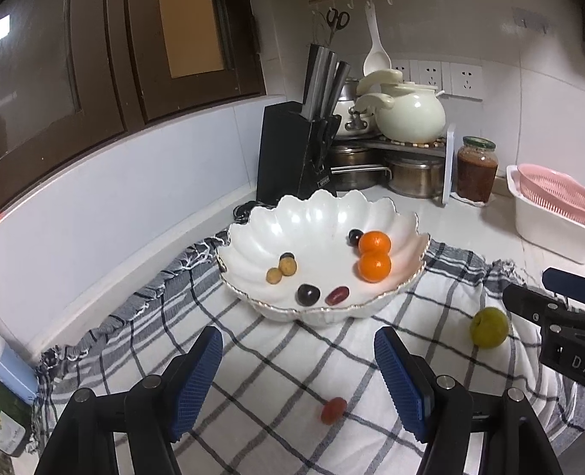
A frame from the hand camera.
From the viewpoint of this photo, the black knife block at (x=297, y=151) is 45.1 cm away.
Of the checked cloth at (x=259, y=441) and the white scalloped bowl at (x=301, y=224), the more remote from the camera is the white scalloped bowl.
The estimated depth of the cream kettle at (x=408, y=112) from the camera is 43.5 cm.
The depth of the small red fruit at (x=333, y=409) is 19.7 cm.
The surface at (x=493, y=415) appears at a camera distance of 4.9 cm.
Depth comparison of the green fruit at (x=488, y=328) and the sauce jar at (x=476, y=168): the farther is the sauce jar.
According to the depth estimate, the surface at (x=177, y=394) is 6.3 cm from the camera.
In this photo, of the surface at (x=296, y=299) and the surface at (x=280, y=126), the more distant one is the surface at (x=280, y=126).
